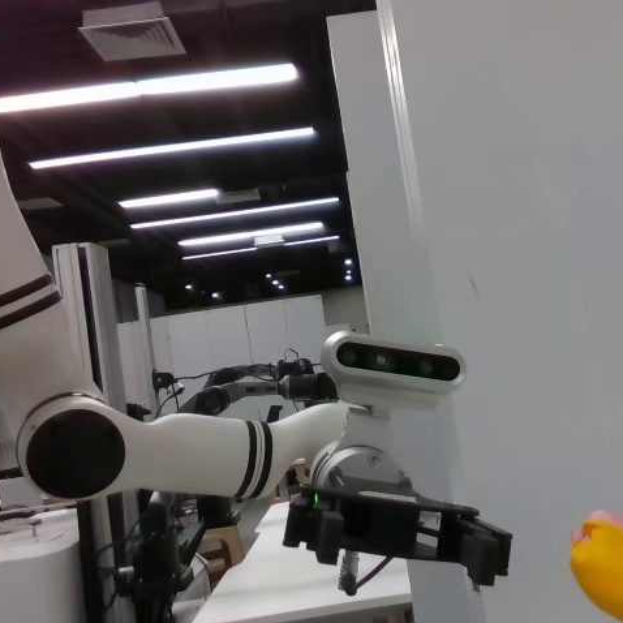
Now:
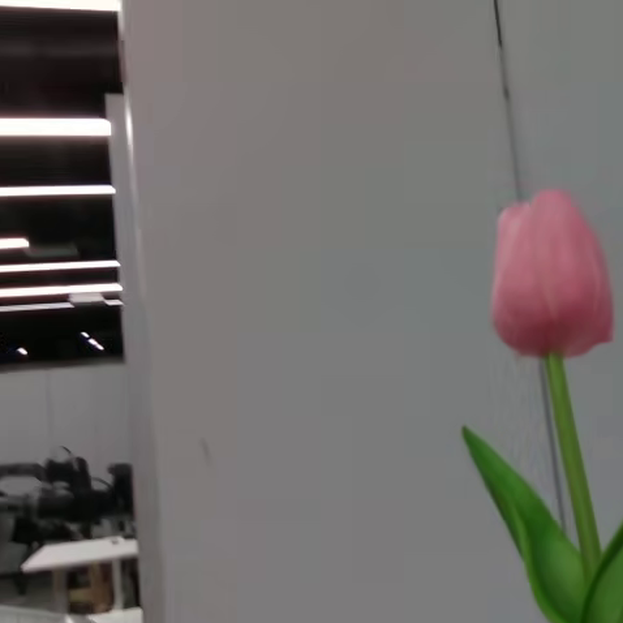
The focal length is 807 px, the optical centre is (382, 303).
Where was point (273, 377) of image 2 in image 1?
[521, 230]
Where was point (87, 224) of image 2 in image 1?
[267, 172]
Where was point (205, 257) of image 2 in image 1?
[459, 130]
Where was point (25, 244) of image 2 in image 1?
[214, 194]
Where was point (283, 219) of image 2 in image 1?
[523, 93]
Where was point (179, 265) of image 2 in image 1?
[438, 138]
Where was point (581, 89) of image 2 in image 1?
out of view
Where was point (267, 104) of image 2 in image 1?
out of view
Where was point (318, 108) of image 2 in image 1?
out of view
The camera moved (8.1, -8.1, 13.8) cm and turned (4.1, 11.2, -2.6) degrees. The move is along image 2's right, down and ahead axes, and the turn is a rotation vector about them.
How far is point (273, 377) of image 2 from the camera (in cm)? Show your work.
Same point in image 1: (521, 230)
Lens distortion: small
With the camera's turn undone = (521, 230) rotated by (-4.1, -11.2, 2.6) degrees = (363, 291)
Shift in x = 363 - 273 = 90 px
Pixels from centre = 363 - 382 = -19 px
Depth = (focal length * move right - pixels from centre * move ahead) / shift = (807 * 8.1 - (-19) * 13.8) / 90 = (6536.7 - (-262.2)) / 90 = 6798.9 / 90 = 75.5 cm
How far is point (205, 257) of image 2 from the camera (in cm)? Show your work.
Same point in image 1: (459, 130)
Lens distortion: small
With the camera's turn undone = (459, 130) rotated by (-4.1, -11.2, 2.6) degrees = (307, 190)
Shift in x = 307 - 205 = 102 px
Pixels from centre = 307 - 382 = -75 px
Depth = (focal length * move right - pixels from centre * move ahead) / shift = (807 * 8.1 - (-75) * 13.8) / 102 = (6536.7 - (-1035)) / 102 = 7571.7 / 102 = 74.2 cm
